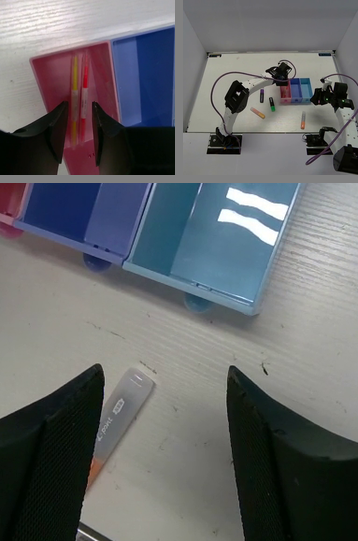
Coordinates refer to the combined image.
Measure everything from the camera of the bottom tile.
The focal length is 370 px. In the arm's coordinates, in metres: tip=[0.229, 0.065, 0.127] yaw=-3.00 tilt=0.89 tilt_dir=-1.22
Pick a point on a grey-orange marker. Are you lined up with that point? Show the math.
Grey-orange marker: at (119, 412)
Going straight down, the gripper lands at: (213, 352)
Gap right in the picture ≈ -0.070 m
Gap up in the picture ≈ -0.047 m
Picture right, in the arm's axes = (cos(yaw), sin(yaw)) = (cos(-3.00), sin(-3.00)) = (-0.990, -0.141)
Picture up, in the arm's axes = (-sin(yaw), cos(yaw)) = (0.141, -0.990)
Move = gap right * picture right + gap up * picture up = -0.070 * (-0.990, -0.141) + (-0.047) * (0.141, -0.990) = (0.063, 0.056) m
Goal = tip + move = (0.229, 0.065) + (0.063, 0.056) = (0.292, 0.121) m
Distance to move = sqrt(0.063^2 + 0.056^2) = 0.084 m
Lined up (within 0.02 m)? 0.084 >= 0.02, so no
